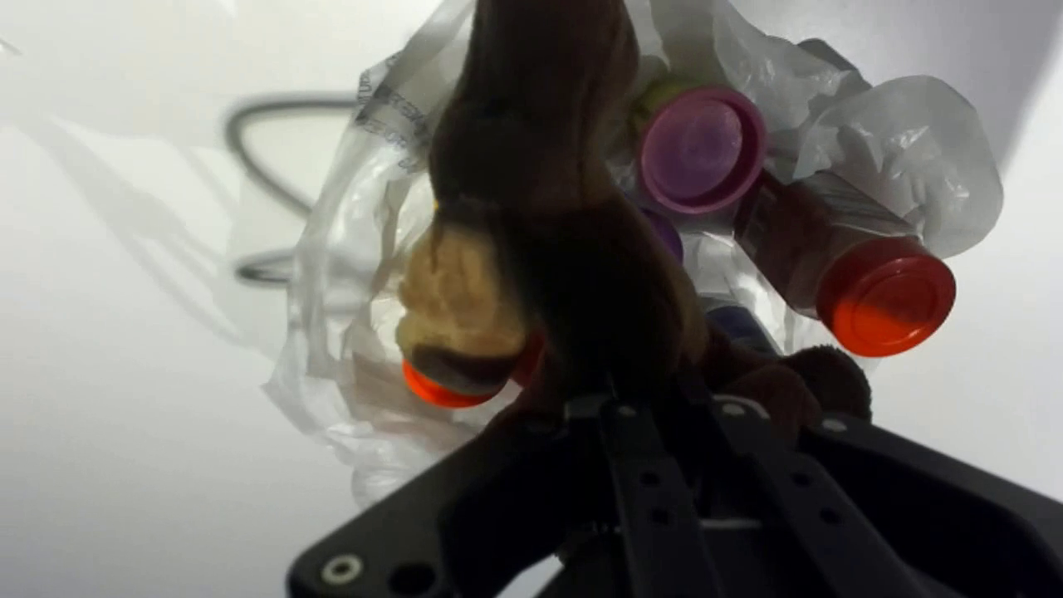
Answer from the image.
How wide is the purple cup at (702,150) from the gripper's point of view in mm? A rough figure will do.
~50 millimeters
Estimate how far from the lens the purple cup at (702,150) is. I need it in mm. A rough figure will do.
~244 millimeters
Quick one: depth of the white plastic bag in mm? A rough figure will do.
~256 millimeters
